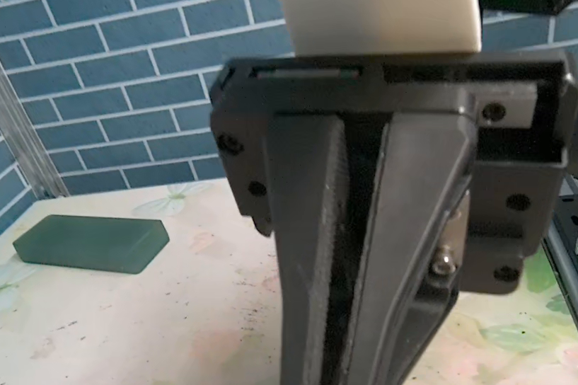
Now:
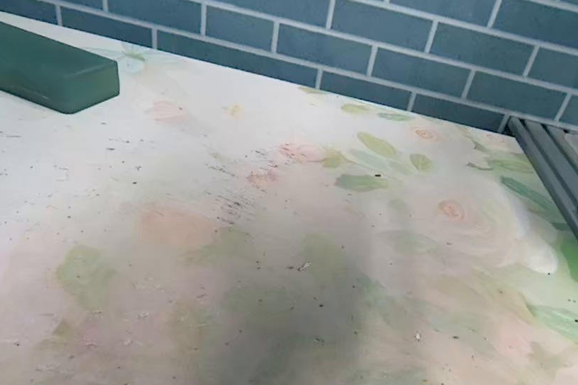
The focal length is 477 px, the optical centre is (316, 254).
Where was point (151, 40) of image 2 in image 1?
[190, 171]
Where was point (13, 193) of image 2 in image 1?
[113, 354]
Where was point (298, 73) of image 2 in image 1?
hidden
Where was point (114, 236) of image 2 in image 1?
[176, 367]
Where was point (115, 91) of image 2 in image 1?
[166, 240]
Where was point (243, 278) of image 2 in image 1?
[260, 374]
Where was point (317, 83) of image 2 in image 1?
hidden
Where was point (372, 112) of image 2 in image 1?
hidden
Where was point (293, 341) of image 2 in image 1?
out of view
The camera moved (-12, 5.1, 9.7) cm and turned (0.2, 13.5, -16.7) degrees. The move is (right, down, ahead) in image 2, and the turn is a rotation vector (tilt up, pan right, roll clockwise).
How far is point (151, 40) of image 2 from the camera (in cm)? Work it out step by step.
In image 1: (190, 171)
Lens distortion: small, but non-square pixels can throw off triangulation
Depth by eye ≈ 60.6 cm
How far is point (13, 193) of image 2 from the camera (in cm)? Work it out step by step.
In image 1: (113, 354)
Lens distortion: small, but non-square pixels can throw off triangulation
Depth by eye ≈ 29.4 cm
